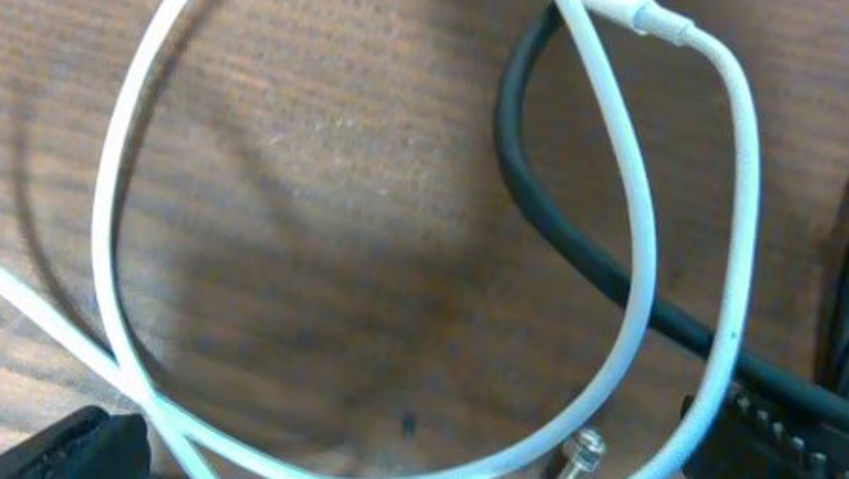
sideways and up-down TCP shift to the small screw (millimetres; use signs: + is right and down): (34, 19)
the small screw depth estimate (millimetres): 117
